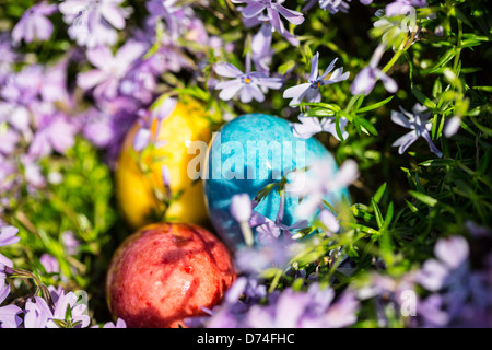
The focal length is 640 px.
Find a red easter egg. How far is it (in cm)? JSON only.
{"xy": [167, 276], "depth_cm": 20.1}
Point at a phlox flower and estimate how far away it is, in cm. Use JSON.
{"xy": [319, 184], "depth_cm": 16.6}
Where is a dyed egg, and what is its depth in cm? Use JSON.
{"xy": [256, 168], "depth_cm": 20.8}
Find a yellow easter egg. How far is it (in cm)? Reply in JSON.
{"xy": [150, 164], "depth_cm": 24.1}
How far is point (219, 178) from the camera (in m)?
0.21
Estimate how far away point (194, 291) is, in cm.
20.1
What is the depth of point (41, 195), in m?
0.28
